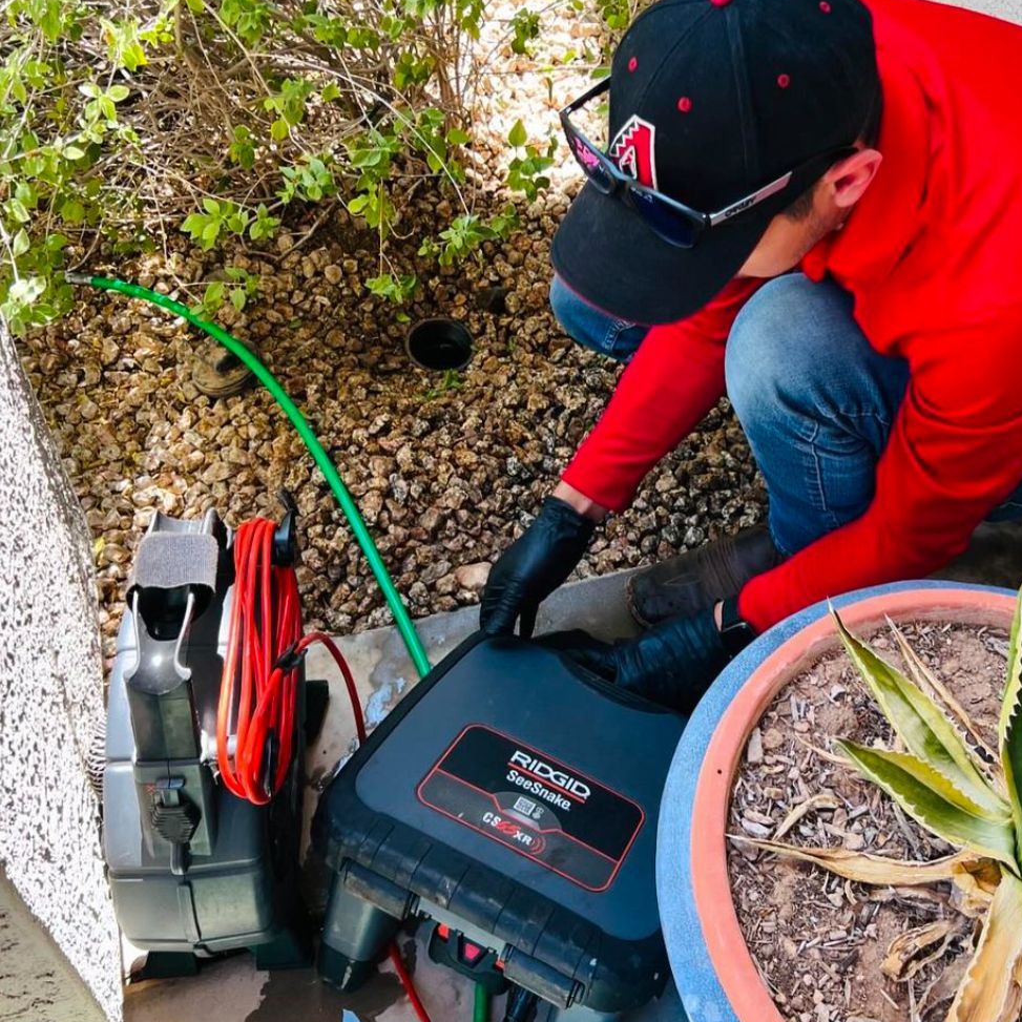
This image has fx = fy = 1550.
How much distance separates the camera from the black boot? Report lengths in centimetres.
Approximately 139.8 cm
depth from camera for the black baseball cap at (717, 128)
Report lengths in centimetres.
Approximately 96.9 cm
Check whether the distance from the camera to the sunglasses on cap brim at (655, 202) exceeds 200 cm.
Nope
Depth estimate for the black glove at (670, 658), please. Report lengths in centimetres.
Approximately 127.0 cm
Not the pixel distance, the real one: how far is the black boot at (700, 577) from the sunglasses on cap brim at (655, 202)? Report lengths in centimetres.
Approximately 50.5 cm
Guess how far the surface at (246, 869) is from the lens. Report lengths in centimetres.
Approximately 110.4 cm
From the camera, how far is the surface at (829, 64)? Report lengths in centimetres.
Approximately 97.7 cm
